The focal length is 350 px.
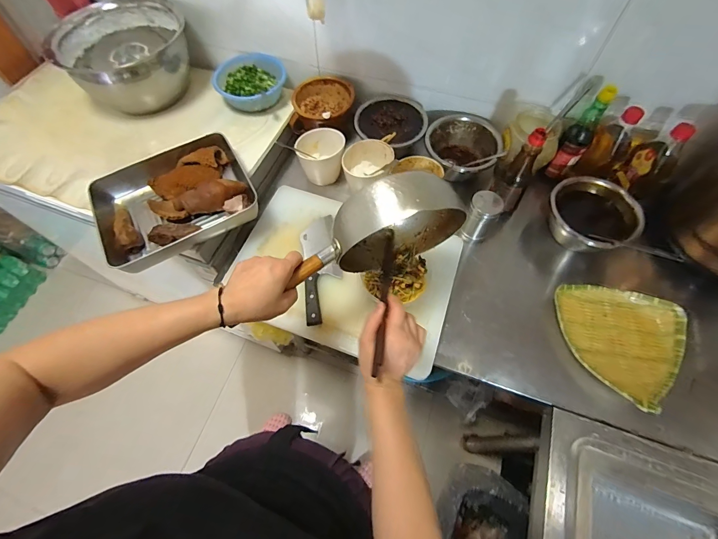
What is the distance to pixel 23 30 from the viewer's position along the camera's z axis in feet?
4.195

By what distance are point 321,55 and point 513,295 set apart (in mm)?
757

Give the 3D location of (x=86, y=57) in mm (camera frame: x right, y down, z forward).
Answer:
(-689, -535, 840)

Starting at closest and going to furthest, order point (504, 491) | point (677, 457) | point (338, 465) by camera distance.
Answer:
point (338, 465), point (677, 457), point (504, 491)

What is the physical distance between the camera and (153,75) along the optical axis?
0.790 metres

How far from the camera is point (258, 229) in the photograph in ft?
2.487

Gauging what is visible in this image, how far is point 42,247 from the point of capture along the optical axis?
1.465 meters

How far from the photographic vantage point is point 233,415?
130.8cm

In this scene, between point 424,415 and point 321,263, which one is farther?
point 424,415

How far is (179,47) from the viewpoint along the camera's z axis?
79.2 centimetres

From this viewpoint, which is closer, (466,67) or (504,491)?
(466,67)

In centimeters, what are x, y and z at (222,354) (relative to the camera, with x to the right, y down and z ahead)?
(-54.6, 33.8, 138.3)

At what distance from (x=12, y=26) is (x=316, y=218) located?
5.117 feet

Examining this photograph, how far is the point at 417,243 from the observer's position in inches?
23.96

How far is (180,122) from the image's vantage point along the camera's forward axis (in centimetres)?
86.6

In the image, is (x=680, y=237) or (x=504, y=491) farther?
(x=504, y=491)

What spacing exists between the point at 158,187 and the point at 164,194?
21mm

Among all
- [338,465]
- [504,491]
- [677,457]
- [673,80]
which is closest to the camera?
[338,465]

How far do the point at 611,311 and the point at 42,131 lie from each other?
133.9 cm

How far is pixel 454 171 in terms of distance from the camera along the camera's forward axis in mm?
821

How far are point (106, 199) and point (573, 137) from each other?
0.997m

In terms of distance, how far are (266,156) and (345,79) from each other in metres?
0.289

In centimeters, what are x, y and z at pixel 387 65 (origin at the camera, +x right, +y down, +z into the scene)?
(6.7, -49.2, 82.1)
